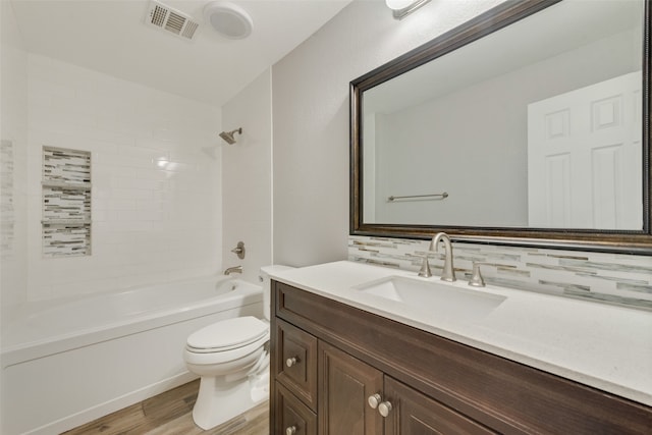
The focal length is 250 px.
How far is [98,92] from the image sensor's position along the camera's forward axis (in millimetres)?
2166

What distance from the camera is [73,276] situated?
2.05m

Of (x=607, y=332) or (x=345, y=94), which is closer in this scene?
(x=607, y=332)

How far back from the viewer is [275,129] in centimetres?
211

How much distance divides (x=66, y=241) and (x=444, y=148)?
2799 mm

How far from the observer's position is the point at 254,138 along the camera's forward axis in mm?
2355

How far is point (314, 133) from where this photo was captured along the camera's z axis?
5.72ft

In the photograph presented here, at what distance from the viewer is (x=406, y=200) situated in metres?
1.25

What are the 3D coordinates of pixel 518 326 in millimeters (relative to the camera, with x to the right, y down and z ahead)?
(440, 250, 584)

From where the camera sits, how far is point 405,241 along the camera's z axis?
3.97 feet

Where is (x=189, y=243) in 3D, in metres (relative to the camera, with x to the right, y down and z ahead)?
(-1.43, 0.28, 2.67)

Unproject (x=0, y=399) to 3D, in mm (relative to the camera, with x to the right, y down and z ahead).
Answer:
(-1575, 883, 1233)

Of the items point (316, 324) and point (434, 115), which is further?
point (434, 115)

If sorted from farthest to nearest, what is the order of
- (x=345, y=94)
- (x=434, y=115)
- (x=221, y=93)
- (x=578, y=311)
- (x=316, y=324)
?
(x=221, y=93) → (x=345, y=94) → (x=434, y=115) → (x=316, y=324) → (x=578, y=311)

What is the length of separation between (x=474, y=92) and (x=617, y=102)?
1.40 feet

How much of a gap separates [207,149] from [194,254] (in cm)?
114

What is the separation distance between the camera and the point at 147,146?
241cm

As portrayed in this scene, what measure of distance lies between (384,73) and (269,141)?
1172mm

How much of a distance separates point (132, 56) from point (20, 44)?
2.02 ft

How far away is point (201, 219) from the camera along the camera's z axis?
9.04ft

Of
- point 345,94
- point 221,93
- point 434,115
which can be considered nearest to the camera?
point 434,115

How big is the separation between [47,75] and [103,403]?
238 centimetres

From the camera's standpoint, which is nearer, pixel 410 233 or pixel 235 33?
pixel 410 233
